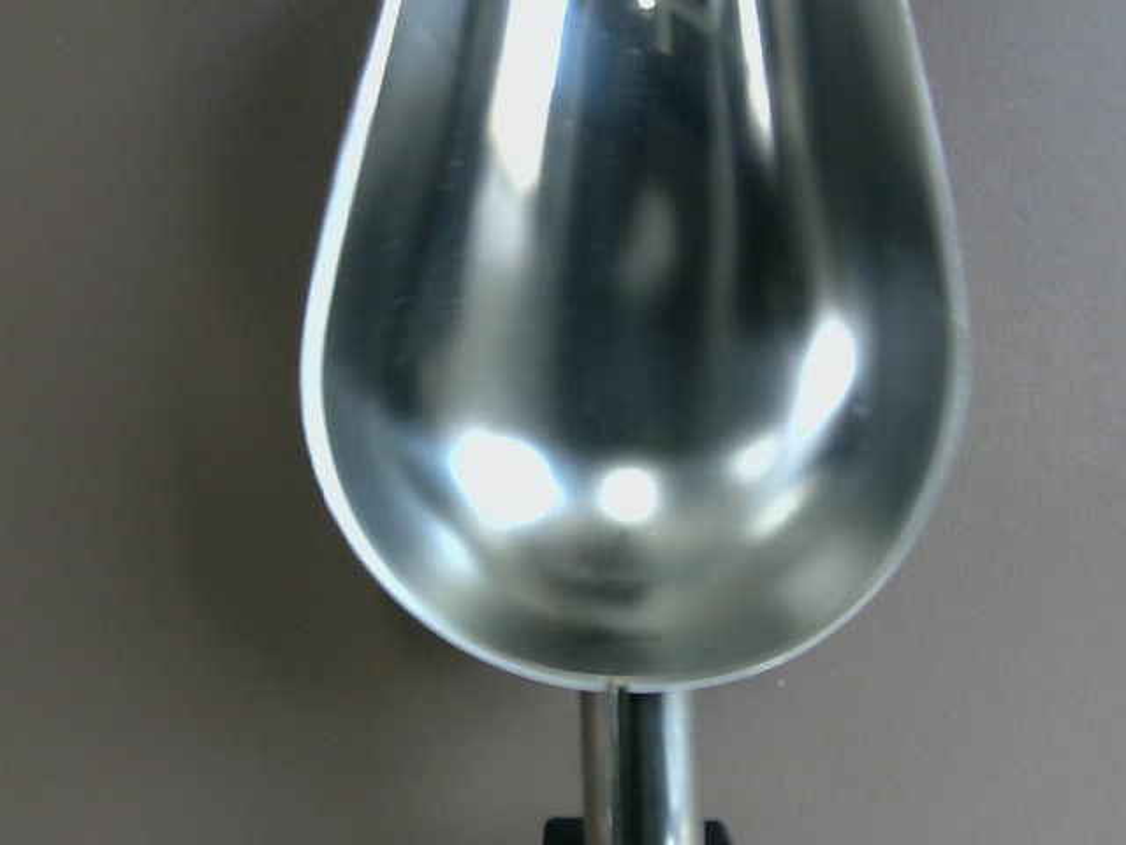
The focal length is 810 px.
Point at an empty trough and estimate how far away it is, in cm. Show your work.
Pixel: (636, 352)
Edge pixels: (303, 422), (961, 422)
Size in pixels = 961 - 303 = 658 px
Actual size ≈ 11.4 cm
Depth = focal length · actual size / size in pixels = 810 · 11.4 / 658 = 14.0 cm
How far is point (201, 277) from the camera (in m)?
0.16
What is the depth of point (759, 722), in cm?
17.1
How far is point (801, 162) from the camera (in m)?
0.14
